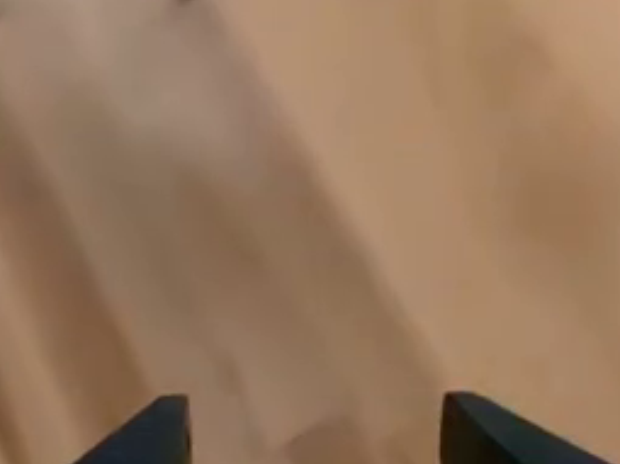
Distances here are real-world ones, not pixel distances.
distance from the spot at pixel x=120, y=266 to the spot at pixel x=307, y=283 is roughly 0.100 metres
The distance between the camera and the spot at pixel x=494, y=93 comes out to 0.249 metres.
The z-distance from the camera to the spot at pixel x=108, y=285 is 0.406 metres.
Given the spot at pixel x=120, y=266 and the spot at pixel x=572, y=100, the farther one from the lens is the spot at pixel x=120, y=266.
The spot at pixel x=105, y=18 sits 0.450 metres from the camera.
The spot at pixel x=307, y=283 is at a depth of 0.392 metres.
